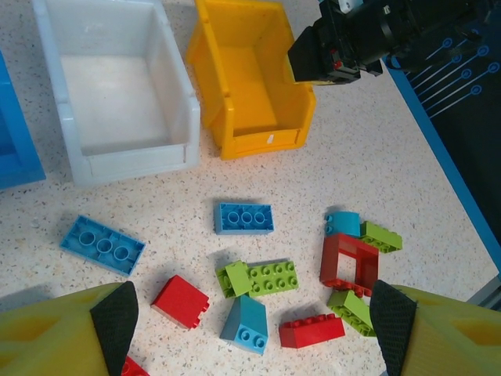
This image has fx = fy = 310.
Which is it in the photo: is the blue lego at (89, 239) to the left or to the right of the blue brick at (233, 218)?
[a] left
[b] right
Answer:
a
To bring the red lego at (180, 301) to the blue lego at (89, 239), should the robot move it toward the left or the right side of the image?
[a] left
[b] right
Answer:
a
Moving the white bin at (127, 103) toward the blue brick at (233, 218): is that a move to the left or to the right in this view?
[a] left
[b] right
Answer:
b
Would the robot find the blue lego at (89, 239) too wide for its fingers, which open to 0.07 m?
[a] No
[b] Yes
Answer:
a
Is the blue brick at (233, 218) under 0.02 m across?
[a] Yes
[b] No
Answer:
b
